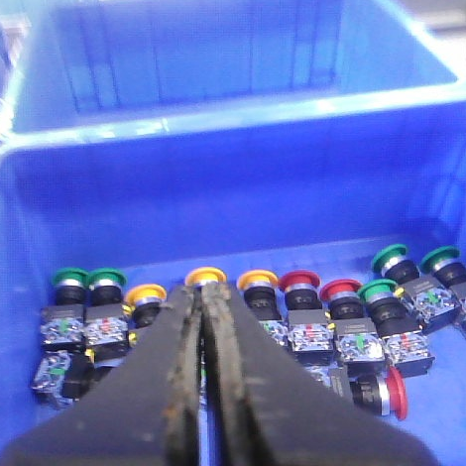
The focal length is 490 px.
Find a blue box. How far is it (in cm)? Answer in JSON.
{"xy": [163, 57], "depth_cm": 66.3}
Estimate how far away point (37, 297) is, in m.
0.42
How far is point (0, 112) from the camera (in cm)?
43.9
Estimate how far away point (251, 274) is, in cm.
43.6
